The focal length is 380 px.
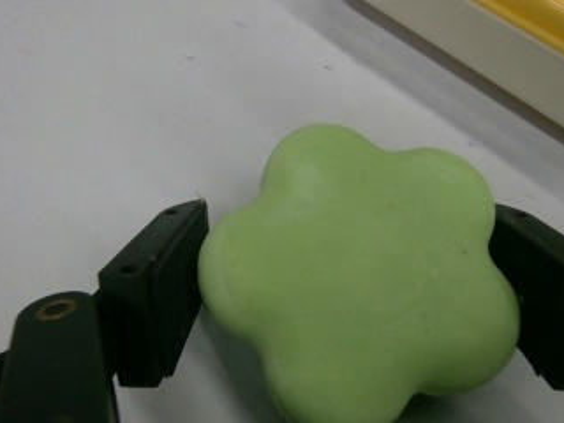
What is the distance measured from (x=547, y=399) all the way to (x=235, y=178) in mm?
101

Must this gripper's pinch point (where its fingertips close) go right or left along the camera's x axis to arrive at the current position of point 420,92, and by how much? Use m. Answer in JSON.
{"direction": "right", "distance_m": 0.030}

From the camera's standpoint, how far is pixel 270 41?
13.5 centimetres

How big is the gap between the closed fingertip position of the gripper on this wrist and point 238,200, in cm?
3.0

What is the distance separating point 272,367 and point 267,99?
3.48 inches

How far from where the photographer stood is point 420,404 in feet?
0.301

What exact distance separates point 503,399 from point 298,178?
0.076m

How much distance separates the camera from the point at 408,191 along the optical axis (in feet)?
0.232

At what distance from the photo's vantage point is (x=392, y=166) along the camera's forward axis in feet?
0.239

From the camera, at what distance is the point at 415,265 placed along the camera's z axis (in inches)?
2.61

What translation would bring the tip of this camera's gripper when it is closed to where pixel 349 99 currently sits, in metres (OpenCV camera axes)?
(0.006, -0.043, 0.013)

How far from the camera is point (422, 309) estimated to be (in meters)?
0.064

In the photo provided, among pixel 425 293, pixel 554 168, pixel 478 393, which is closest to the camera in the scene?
pixel 425 293

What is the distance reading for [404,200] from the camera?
0.231 ft

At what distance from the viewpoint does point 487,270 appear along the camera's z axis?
0.067 m

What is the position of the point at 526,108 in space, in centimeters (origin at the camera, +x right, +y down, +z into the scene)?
(8.0, -3.4, 12.0)

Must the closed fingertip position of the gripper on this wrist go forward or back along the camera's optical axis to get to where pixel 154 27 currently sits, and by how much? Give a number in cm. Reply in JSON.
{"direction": "forward", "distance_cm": 2.8}

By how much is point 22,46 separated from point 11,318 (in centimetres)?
9.4

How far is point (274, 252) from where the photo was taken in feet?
0.226

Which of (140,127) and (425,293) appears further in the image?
(140,127)

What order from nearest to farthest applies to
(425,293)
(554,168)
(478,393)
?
(425,293), (478,393), (554,168)

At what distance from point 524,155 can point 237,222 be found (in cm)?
9.5

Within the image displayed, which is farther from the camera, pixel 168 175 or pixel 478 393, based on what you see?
pixel 168 175

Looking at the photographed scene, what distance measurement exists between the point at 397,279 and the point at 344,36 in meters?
0.101

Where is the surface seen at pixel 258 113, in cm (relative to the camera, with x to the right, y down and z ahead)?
(-0.7, -3.2, 12.4)

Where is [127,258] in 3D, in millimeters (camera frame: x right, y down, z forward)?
(-27, 8, 69)
